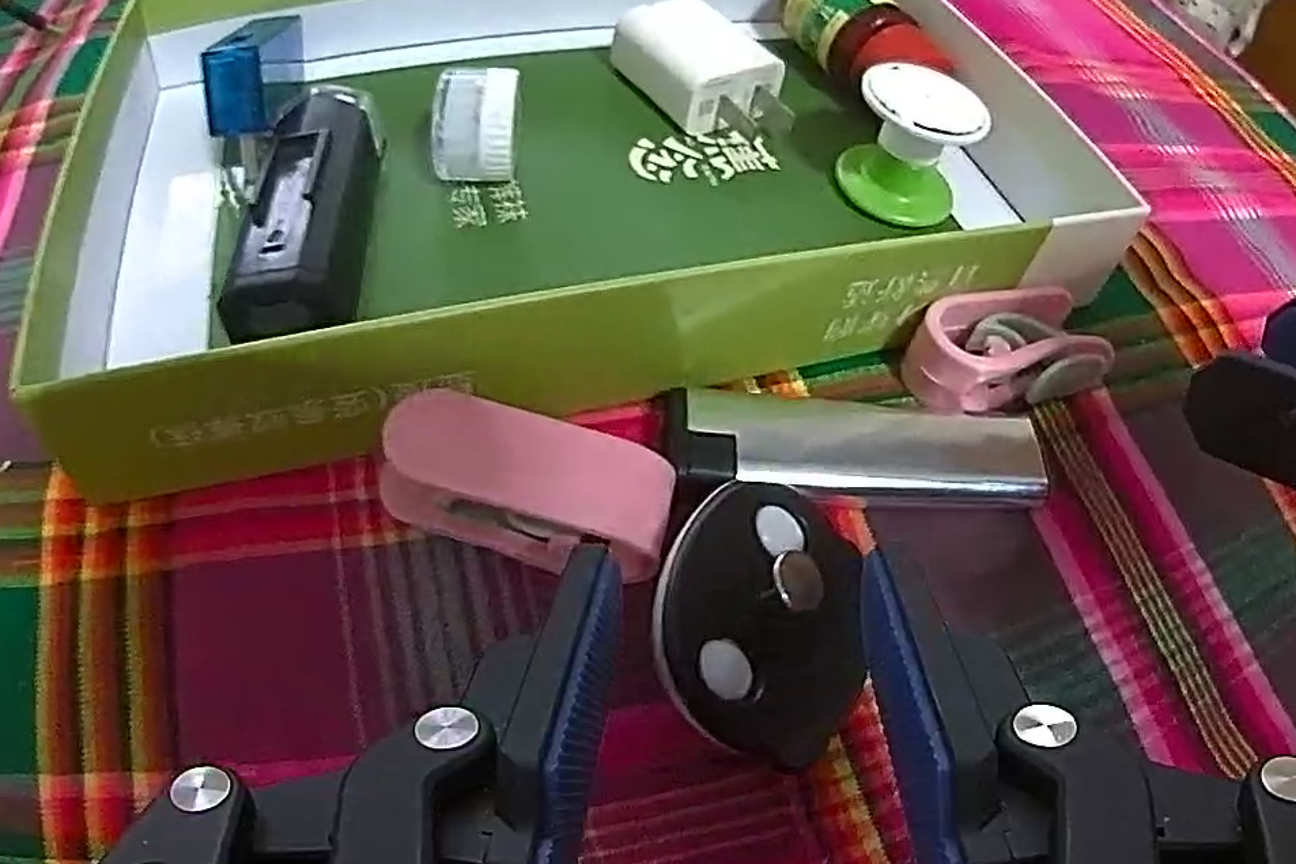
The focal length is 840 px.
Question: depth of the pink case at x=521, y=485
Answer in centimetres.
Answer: 12.3 centimetres.

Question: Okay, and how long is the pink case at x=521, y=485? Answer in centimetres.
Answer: 4.6 centimetres.

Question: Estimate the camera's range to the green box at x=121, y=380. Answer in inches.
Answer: 4.1 inches.

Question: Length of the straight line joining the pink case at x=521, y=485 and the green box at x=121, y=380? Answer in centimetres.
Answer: 6.7 centimetres.

